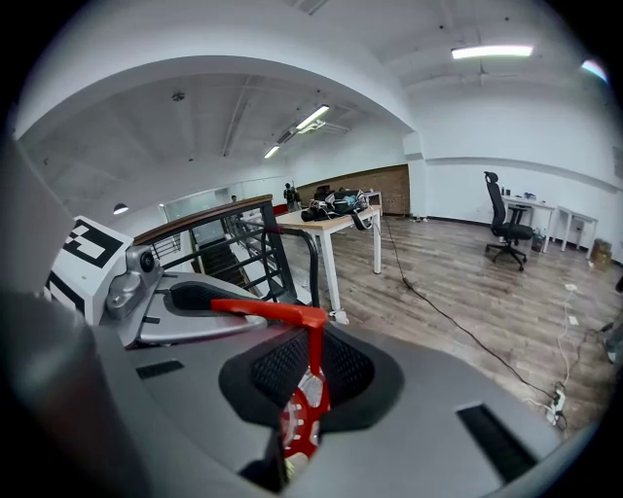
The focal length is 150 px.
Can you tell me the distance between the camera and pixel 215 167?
475.8 centimetres

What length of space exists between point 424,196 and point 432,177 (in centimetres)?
51.5

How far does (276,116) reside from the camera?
3.220 metres

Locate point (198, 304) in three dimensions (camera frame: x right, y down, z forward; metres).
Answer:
(-0.119, 0.058, 0.125)

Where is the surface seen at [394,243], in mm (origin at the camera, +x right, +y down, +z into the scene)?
(1349, -90, 2210)

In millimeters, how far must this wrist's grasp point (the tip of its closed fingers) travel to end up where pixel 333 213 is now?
970

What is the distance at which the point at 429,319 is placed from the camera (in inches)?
33.87

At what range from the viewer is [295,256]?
8.191 ft

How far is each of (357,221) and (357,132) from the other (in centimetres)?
424.6

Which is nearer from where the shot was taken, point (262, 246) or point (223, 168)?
point (262, 246)

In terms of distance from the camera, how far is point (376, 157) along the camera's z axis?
3.540 m

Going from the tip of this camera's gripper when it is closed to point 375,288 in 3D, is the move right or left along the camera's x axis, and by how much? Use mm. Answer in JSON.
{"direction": "right", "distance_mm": 626}

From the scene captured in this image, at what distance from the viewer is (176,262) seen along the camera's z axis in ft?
2.294

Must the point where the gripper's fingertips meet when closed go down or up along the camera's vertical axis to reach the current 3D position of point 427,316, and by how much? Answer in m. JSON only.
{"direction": "down", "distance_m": 0.464}

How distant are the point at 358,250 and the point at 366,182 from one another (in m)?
2.981

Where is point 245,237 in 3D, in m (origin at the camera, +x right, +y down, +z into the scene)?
(-0.450, -0.077, 0.938)

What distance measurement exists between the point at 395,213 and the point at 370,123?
8.824 ft

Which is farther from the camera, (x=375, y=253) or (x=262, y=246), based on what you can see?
(x=375, y=253)

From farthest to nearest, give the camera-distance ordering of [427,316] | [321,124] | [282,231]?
[321,124] → [427,316] → [282,231]

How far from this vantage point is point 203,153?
4.255 meters

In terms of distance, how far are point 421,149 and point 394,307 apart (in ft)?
11.864

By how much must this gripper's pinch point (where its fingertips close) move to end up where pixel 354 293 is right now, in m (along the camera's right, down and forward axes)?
(0.417, 0.373, 1.242)

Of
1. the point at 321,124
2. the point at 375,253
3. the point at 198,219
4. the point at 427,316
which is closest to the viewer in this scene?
the point at 198,219

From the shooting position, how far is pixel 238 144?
4.334 meters

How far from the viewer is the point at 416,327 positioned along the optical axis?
2.776 feet

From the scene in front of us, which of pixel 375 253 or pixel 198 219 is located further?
pixel 375 253

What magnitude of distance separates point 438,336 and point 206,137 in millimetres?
6409
